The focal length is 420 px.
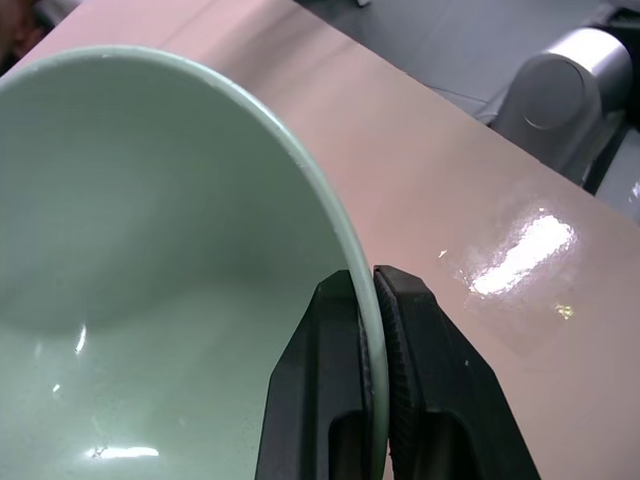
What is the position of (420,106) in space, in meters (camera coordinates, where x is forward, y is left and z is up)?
(0.245, -0.059, 0.079)

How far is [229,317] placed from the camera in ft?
0.385

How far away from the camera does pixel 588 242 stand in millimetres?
180

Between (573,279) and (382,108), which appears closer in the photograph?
(573,279)

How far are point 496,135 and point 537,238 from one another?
0.062 meters

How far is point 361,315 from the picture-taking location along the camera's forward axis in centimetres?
7.0

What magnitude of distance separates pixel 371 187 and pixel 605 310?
0.413ft

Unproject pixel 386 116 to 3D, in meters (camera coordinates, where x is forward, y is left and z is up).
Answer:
(0.252, -0.040, 0.075)

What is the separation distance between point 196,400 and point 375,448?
7.2 centimetres

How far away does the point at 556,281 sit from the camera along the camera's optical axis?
179 millimetres

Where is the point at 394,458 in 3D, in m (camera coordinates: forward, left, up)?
(0.066, -0.012, -0.035)

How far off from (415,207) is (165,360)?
0.476ft

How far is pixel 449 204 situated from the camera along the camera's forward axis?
0.213 meters

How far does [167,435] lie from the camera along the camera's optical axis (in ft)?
0.404

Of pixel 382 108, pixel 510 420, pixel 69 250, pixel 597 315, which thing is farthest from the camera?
pixel 382 108

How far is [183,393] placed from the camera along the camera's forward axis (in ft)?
0.405

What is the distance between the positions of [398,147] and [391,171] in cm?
1.6

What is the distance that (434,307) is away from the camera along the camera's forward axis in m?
0.070

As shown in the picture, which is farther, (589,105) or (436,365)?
(589,105)

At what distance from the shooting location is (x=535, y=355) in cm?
17.1

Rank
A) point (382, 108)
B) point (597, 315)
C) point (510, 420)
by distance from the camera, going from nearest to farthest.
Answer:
point (510, 420), point (597, 315), point (382, 108)

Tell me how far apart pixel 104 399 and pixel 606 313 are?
7.52 inches

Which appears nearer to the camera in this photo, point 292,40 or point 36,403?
point 36,403
